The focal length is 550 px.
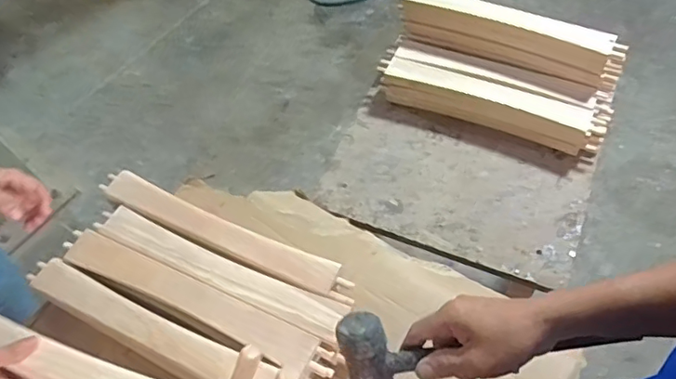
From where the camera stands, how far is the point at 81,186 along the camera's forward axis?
6.190 feet

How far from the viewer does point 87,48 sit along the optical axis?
2185 mm

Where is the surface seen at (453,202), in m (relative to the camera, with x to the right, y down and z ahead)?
(0.200, 0.023, 0.940)

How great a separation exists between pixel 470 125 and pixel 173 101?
4.327 ft

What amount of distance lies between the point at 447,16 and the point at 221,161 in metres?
1.058

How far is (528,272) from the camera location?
862 mm

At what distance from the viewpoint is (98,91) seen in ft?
6.716

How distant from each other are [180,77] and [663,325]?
1.802 meters

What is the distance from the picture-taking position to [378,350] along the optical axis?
531 millimetres

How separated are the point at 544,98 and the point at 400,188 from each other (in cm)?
29.8

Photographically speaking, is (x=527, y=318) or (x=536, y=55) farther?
(x=536, y=55)

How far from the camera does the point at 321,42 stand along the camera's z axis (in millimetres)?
2190

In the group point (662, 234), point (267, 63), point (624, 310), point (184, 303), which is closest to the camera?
point (624, 310)

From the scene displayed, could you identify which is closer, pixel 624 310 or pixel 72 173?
pixel 624 310

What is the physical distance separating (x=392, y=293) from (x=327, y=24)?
5.454 ft

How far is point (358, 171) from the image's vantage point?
3.305 ft

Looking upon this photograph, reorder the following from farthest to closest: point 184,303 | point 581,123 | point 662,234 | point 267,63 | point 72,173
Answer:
point 267,63 > point 72,173 > point 662,234 > point 581,123 > point 184,303

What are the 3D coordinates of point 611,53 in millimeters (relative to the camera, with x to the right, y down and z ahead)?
(454, -226, 883)

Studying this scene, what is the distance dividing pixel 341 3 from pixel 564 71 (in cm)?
144.4

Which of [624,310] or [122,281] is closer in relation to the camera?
[624,310]

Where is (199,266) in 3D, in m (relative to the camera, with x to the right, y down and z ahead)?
(-0.180, 0.100, 0.729)

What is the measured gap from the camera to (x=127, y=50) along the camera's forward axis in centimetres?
205.7

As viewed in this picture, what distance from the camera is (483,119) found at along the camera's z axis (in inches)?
39.76
